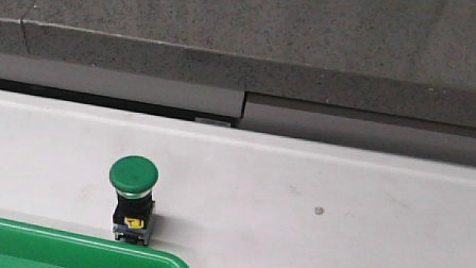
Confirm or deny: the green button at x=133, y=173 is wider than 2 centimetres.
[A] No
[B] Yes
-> [B]
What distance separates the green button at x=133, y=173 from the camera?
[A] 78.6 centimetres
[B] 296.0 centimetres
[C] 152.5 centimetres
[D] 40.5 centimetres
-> [D]
